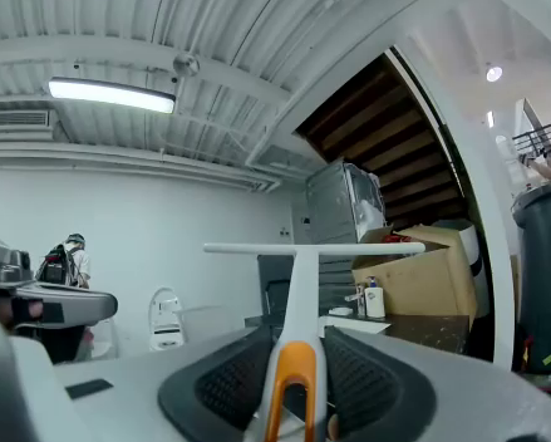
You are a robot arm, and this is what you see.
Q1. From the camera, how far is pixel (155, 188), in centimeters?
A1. 248 centimetres.

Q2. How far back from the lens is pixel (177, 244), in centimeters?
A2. 243 centimetres.

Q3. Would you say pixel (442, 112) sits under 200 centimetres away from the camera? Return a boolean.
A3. True

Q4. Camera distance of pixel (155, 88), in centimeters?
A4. 161 centimetres.

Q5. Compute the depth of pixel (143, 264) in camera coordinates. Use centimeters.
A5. 213 centimetres.

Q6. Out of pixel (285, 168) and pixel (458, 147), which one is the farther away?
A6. Pixel (285, 168).

